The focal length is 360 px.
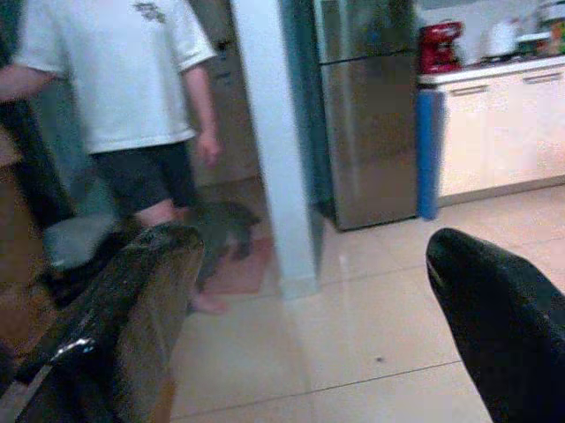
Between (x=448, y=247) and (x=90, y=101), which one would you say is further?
(x=90, y=101)

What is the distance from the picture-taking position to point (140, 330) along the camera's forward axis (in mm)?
67

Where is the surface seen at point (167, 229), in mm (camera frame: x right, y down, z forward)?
(-30, 5, 91)

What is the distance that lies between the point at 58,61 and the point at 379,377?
1.287 m

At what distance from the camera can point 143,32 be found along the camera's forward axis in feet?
3.382

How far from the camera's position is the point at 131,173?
3.565 ft

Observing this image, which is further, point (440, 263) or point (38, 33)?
point (38, 33)

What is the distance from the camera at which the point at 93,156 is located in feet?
3.589

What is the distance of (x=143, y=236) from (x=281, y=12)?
119.9cm

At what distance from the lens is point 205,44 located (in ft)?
3.923

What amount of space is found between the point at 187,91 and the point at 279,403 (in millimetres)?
1009

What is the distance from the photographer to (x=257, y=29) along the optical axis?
42.85 inches

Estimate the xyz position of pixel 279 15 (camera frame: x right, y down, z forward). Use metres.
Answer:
(-0.020, -0.592, 1.084)

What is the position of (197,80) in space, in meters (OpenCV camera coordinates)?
(-0.294, -0.433, 1.191)

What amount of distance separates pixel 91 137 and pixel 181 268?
116.0 cm

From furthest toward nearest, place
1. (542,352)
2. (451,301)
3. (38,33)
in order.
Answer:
1. (38,33)
2. (451,301)
3. (542,352)

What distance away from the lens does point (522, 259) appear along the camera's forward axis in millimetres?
76

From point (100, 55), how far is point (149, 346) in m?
1.156

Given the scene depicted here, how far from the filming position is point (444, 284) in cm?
9.1

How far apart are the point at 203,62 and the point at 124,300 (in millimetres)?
1268

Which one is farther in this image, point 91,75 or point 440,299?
point 91,75

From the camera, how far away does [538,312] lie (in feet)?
0.206

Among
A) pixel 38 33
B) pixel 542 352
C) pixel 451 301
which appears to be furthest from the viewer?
pixel 38 33
